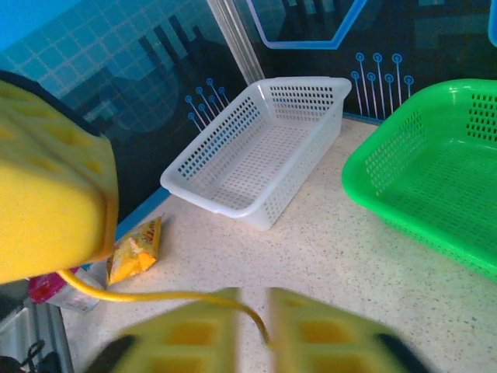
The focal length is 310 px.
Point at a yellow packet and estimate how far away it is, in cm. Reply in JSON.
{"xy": [137, 250], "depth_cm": 57.7}
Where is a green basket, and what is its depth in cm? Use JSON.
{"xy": [423, 172], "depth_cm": 47.7}
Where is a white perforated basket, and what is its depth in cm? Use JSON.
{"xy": [242, 170], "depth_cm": 67.7}
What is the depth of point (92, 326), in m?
0.559
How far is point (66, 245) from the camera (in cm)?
5.7
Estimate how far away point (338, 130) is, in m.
0.608
